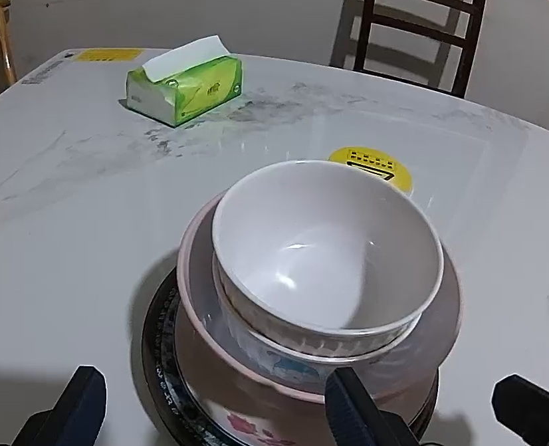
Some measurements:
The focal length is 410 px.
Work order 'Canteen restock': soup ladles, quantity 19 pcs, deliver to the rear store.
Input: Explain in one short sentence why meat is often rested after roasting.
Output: Resting lets the juices settle back into the meat, so it stays moist when carved.
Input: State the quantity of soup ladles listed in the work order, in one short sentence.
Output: The work order lists 19 pcs of soup ladles.
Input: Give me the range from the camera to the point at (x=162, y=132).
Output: 48.2 centimeters
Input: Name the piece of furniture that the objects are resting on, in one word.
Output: Table
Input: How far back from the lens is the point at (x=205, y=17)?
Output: 116.0 centimeters
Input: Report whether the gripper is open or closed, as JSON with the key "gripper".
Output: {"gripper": "open"}
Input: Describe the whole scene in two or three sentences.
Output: A stack of bowls and plates sits on a pale, marble-patterned table, with a white bowl at the top and a dark-rimmed plate at the bottom. Behind the stack are a green tissue box and yellow stickers, and a dark chair stands near the wall. Dark gripper fingertips show along the lower edge of the photo.
